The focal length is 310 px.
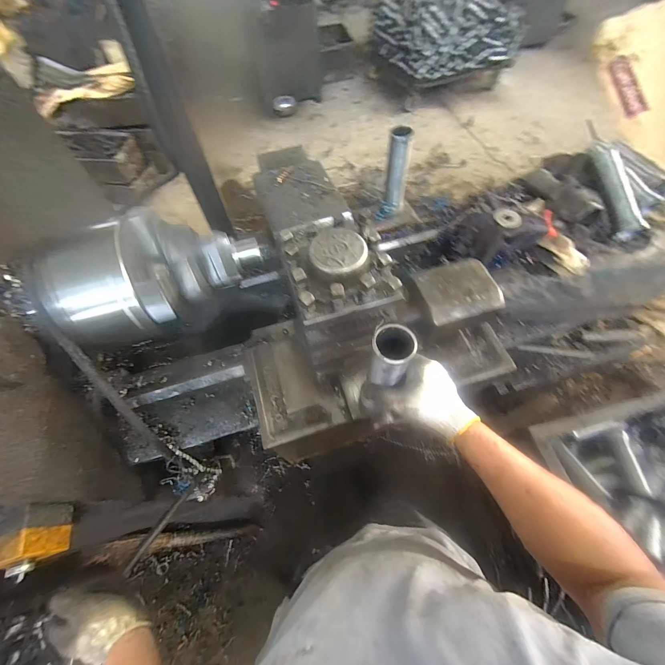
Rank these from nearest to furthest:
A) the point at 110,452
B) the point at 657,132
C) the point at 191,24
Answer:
the point at 110,452
the point at 657,132
the point at 191,24

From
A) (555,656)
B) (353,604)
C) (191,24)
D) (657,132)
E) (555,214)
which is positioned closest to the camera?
(555,656)

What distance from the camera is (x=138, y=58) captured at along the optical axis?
0.67 metres

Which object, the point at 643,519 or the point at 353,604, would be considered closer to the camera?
the point at 353,604

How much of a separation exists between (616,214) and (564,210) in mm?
115

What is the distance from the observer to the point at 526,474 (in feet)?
1.14

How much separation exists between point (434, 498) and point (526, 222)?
108.5 centimetres

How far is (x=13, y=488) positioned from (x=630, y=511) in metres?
1.20

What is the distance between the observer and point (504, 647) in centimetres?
20.0

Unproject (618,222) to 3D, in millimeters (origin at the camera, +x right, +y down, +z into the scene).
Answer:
(617, -237, 676)

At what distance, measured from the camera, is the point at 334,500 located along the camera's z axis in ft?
4.22

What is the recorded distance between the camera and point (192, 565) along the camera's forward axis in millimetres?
1107

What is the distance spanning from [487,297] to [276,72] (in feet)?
8.52

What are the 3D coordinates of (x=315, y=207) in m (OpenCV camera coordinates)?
(-0.040, -0.288, 0.724)

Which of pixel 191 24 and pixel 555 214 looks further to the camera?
pixel 191 24

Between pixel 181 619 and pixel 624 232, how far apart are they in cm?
168.3

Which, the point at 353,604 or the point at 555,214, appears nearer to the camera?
the point at 353,604

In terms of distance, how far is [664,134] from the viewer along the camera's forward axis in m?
0.91

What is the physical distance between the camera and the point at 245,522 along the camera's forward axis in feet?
3.96

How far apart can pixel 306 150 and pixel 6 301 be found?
2341mm

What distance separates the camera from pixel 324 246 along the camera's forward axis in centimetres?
44.7

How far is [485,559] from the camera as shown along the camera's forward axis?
115.4 cm

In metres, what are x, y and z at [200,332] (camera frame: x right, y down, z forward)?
(-0.324, 0.000, 0.768)
